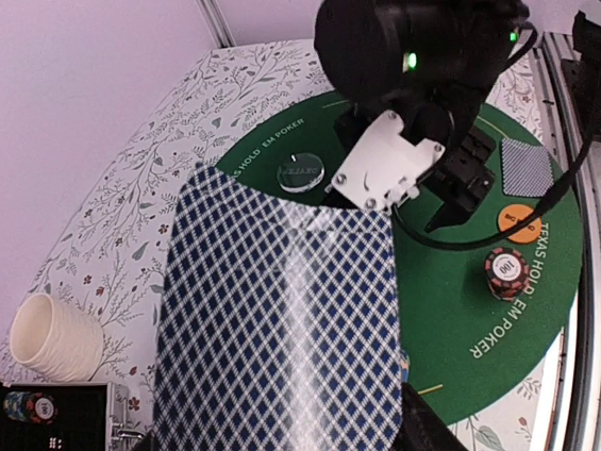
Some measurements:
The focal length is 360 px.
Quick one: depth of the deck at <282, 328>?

Roughly 3.0 inches from the viewpoint.

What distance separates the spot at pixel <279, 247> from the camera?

It's 3.4 inches away.

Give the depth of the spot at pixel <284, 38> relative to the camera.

It's 30.6 inches away.

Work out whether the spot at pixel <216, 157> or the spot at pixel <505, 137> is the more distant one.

The spot at pixel <216, 157> is farther.

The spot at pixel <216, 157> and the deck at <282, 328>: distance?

My estimate is 19.1 inches.

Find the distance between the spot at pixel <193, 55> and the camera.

It's about 29.7 inches away.

